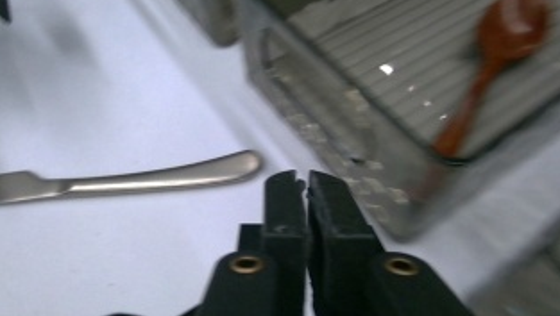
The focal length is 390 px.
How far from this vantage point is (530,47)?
24.7 centimetres

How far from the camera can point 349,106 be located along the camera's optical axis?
159 millimetres

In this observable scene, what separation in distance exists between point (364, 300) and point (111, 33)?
0.945ft

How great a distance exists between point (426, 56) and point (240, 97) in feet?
0.412

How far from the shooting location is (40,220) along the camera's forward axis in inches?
8.14

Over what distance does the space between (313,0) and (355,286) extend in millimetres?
225

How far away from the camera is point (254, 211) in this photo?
0.670 ft

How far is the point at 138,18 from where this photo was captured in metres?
0.298

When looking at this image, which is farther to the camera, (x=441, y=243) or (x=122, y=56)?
(x=122, y=56)

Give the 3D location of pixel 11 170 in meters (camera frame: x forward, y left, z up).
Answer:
(0.226, 0.162, -0.007)

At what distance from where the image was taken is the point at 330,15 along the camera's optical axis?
10.76 inches

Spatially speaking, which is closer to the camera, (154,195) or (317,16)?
(154,195)

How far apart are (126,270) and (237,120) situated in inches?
4.19

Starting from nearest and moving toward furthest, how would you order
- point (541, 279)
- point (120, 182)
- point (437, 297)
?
point (437, 297) → point (541, 279) → point (120, 182)

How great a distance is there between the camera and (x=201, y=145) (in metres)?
0.229

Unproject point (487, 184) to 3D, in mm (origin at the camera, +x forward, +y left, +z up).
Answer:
(208, -109, -14)

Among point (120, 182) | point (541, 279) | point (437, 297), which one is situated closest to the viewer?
point (437, 297)

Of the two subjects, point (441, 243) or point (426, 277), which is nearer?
point (426, 277)

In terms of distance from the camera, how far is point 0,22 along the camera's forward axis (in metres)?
0.305

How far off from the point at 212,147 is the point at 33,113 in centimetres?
12.9

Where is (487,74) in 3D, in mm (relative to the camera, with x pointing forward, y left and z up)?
(240, -124, 50)

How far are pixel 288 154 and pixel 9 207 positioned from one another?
6.37 inches

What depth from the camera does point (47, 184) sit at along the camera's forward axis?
216mm
